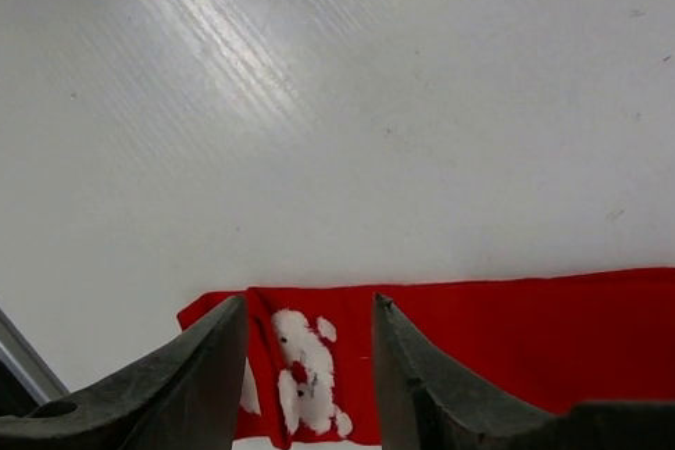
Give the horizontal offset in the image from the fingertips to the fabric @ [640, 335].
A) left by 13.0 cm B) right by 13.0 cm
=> B
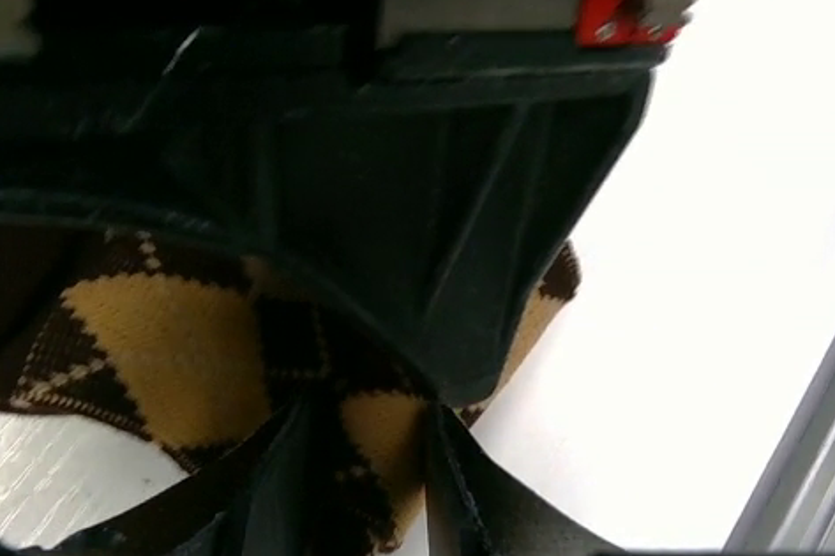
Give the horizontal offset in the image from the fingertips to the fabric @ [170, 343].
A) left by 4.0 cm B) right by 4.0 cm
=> A
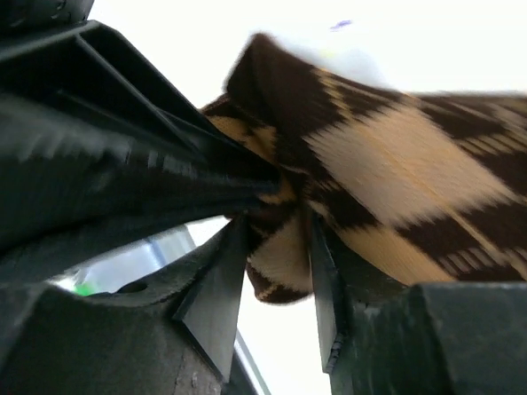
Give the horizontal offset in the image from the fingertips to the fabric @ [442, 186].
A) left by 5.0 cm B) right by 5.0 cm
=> B
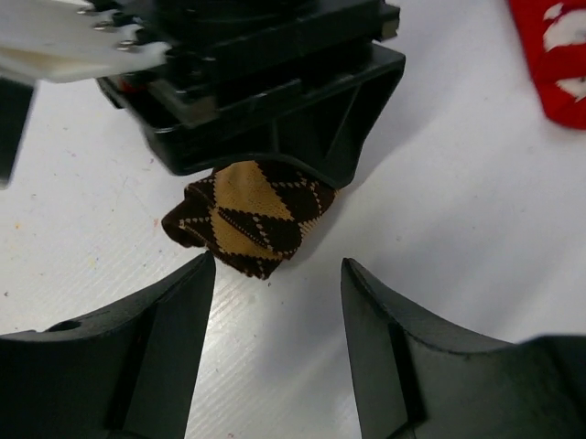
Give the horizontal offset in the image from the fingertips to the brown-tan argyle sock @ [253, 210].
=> Left by 1.3 cm.
